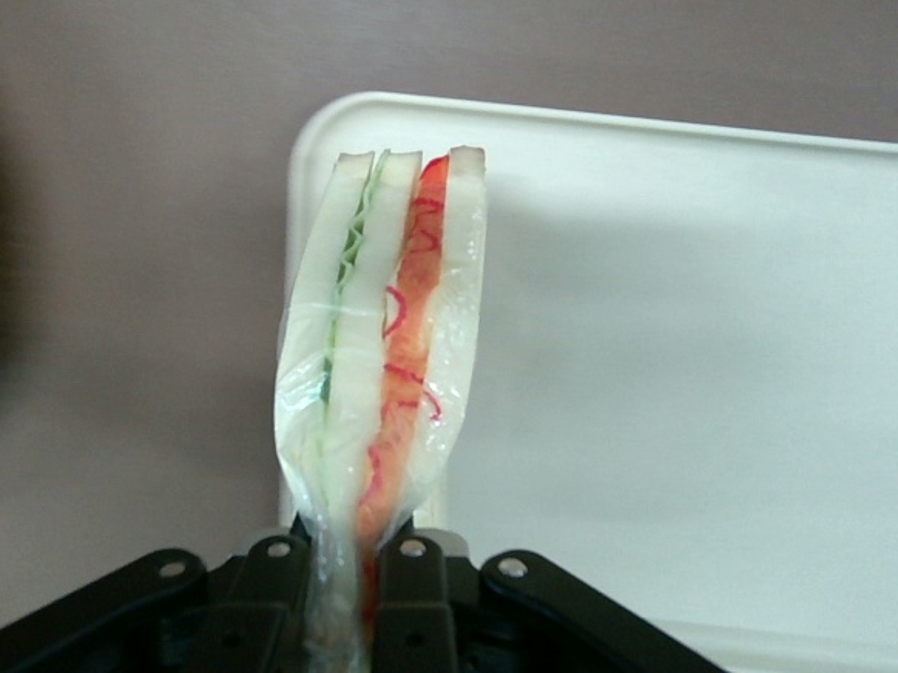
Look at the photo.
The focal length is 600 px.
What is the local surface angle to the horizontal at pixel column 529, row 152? about 1 degree
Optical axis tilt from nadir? about 21 degrees
